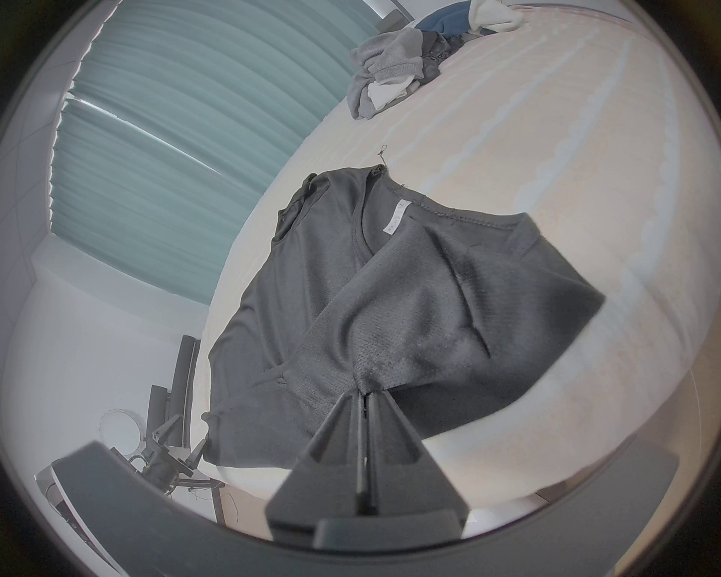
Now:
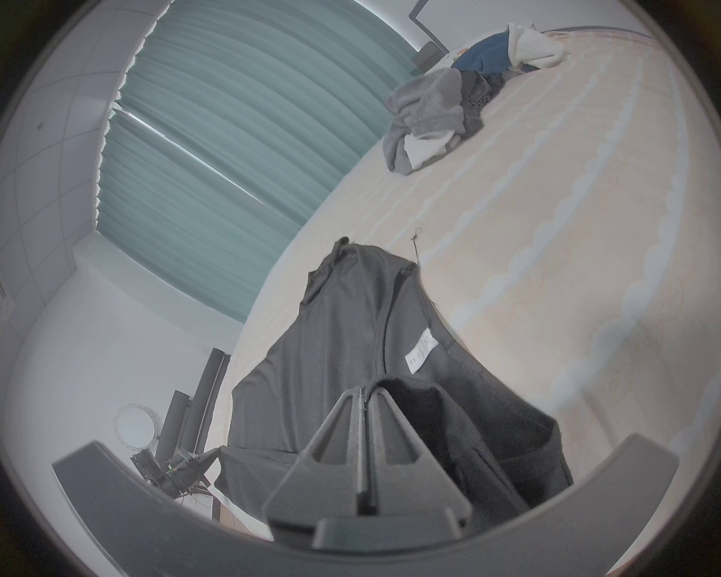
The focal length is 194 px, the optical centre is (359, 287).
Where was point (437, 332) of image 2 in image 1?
[408, 198]
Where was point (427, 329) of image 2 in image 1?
[400, 201]
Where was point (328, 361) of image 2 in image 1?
[308, 267]
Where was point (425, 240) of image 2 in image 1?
[390, 152]
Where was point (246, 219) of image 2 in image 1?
[205, 193]
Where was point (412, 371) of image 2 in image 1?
[391, 233]
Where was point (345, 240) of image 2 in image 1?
[313, 175]
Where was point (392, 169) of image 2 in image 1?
[356, 116]
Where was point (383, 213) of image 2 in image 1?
[350, 149]
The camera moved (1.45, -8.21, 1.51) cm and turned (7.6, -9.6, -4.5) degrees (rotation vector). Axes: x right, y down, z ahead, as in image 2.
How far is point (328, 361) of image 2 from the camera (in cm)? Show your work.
In image 1: (308, 267)
Lens distortion: small
Without the rotation = (308, 267) rotated by (-7.6, 9.6, 4.5) degrees = (342, 290)
Parallax in y = 290 − 361 = -71 px
Pixels from centre = 290 − 287 = 3 px
Depth = (focal length × move down − pixels from centre × move ahead) / parallax = (194 × (-8.21) − 3 × 1.51) / (-71) = (-1592.74 − 4.53) / (-71) = -1597.27 / (-71) = 22.5 cm
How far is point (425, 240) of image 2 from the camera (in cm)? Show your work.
In image 1: (390, 152)
Lens distortion: too large to triangulate
Estimated depth ≈ 20.8 cm
